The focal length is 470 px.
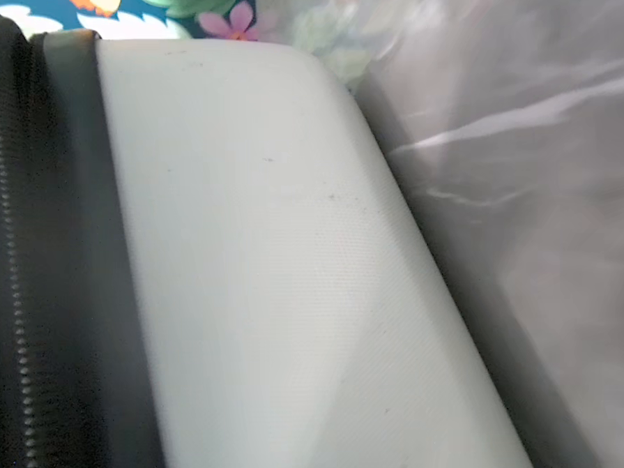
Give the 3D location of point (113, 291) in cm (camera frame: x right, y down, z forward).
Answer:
(-4.4, 1.3, 13.0)

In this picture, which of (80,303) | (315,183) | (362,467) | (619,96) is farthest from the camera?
(315,183)

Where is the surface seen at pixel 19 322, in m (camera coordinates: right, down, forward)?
(-0.056, 0.017, 0.118)

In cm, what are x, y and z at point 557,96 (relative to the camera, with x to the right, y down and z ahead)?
(5.7, -3.0, 9.9)

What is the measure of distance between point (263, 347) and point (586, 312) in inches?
3.22

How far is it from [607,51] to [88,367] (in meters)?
0.127

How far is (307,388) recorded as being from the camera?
117mm

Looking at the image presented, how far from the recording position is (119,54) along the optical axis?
17.5cm

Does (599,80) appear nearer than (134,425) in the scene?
Yes

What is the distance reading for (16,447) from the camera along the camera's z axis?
0.348ft

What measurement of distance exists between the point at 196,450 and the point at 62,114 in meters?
0.098

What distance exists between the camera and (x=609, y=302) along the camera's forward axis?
97 mm

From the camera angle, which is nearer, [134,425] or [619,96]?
[619,96]

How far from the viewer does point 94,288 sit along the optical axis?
0.131 m

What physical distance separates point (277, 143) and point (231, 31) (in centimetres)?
24.2

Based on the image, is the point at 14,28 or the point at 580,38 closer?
the point at 580,38

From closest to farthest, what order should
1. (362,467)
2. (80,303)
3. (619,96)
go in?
(619,96)
(362,467)
(80,303)

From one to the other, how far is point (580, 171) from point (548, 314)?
0.043 meters

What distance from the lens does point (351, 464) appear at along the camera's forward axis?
10.8 centimetres

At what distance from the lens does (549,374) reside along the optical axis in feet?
0.416

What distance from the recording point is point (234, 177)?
15.2cm

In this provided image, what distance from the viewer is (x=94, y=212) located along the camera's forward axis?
0.142m
